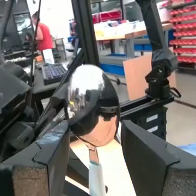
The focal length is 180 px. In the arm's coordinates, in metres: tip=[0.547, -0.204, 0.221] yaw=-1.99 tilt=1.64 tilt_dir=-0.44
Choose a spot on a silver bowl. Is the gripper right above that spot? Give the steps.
Silver bowl: at (91, 101)
Going straight down, the gripper lands at: (95, 130)
Offset right in the image ≈ 0.001 m
Offset up in the image ≈ -0.005 m, after correcting for the viewing angle (in raw pixels, the point is above the landing spot)
Image right, in the arm's axes = (cos(yaw), sin(yaw)) = (cos(-1.99), sin(-1.99)) = (-0.407, -0.913)
Image up, in the arm's axes = (-sin(yaw), cos(yaw)) = (0.913, -0.407)
Move = offset right · image right + offset up · image up = 0.001 · (-0.407, -0.913) + (-0.005) · (0.913, -0.407) = (-0.005, 0.001) m
Goal = tip + move = (0.547, -0.204) + (-0.005, 0.001) = (0.542, -0.203) m
Length of the move = √((-0.005)² + 0.001²) = 0.005 m
Lined up (within 0.02 m)? 0.005 < 0.02, so yes
